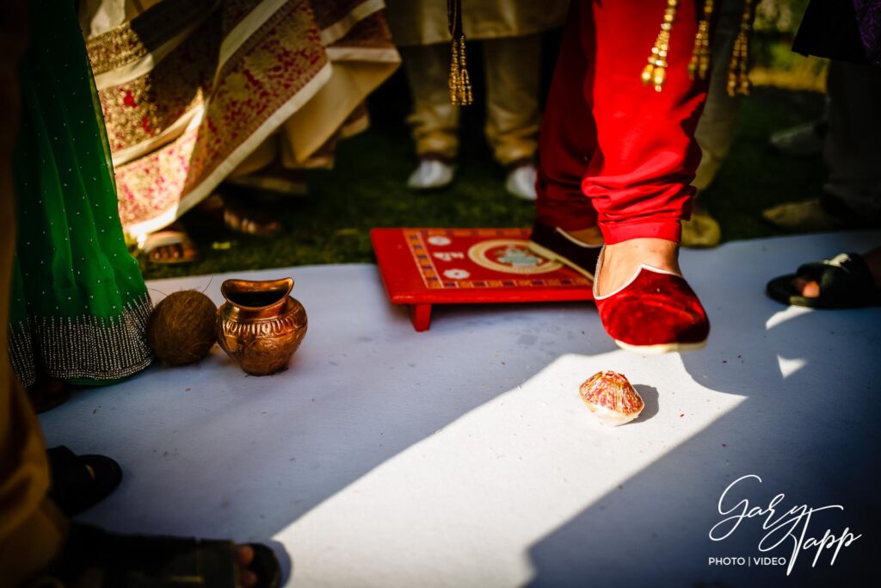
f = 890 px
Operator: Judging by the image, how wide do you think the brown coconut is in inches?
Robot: 4.0 inches.
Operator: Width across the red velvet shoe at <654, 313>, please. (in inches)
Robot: 4.5 inches.
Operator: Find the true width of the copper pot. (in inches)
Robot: 5.0 inches.
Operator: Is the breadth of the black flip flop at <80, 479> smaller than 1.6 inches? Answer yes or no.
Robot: No.
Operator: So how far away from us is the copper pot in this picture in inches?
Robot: 48.4 inches.
